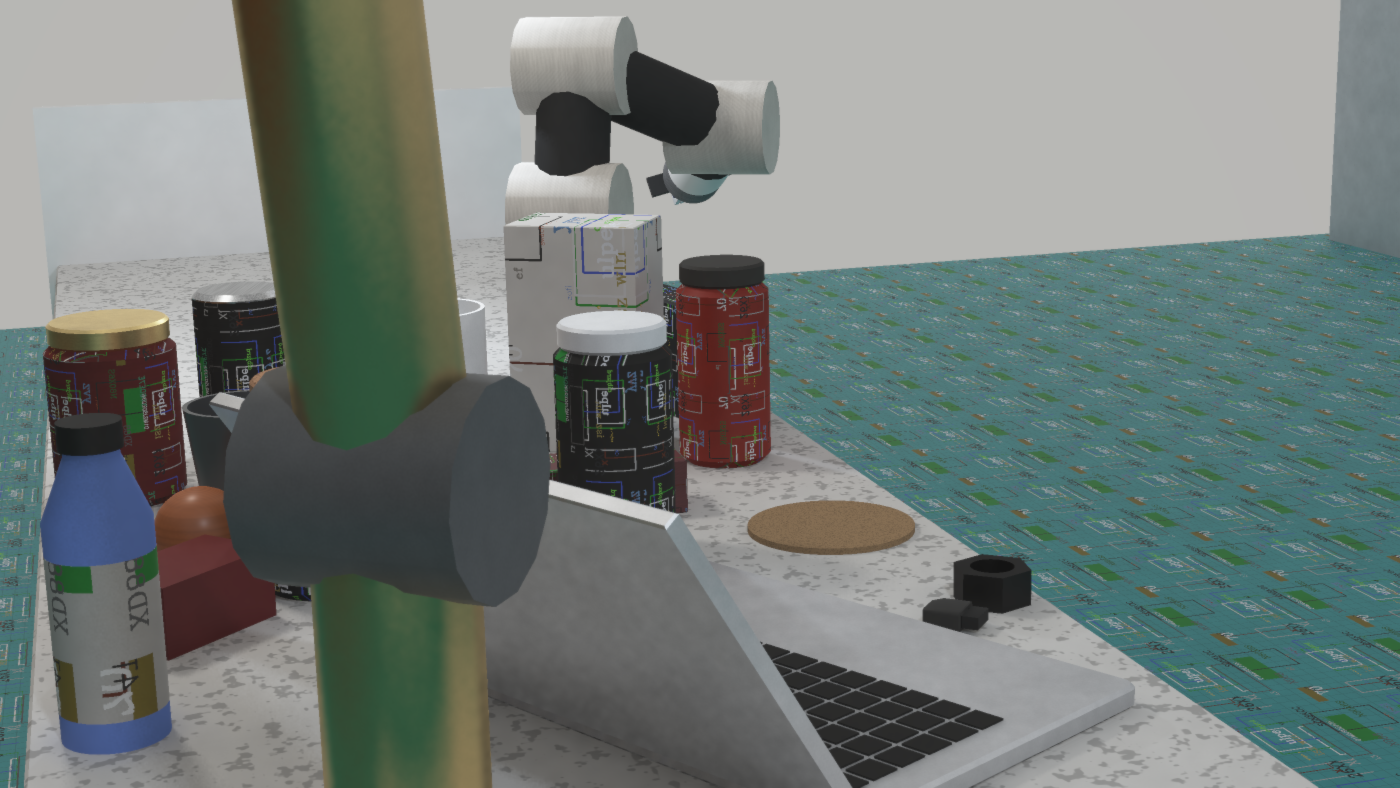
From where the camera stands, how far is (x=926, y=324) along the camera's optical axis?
5.26m

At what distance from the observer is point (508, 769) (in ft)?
3.02

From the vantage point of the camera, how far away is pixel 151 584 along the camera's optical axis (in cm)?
94.8

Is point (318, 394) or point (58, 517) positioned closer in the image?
point (318, 394)

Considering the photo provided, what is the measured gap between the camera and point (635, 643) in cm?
83.2

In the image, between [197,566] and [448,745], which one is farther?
[197,566]

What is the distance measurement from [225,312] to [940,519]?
226.8cm

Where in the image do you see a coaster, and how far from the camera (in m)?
(831, 527), 1.262 m

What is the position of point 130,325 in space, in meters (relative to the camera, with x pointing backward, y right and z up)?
(-1.331, -0.373, 0.045)

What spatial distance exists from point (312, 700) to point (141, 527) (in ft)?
0.43

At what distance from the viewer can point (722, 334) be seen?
4.566 ft

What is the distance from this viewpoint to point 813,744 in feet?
2.64

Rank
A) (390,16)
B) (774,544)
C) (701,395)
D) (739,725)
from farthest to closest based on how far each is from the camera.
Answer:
(701,395) → (774,544) → (739,725) → (390,16)

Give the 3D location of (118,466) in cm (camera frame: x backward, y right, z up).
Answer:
(-93.7, -26.8, -3.3)

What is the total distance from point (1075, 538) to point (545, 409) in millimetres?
2113

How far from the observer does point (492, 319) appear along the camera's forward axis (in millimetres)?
1976

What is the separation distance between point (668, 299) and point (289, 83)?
0.97m

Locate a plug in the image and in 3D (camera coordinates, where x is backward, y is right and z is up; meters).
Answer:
[955,614], at (-1.081, 0.136, -0.117)

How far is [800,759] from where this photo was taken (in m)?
0.82
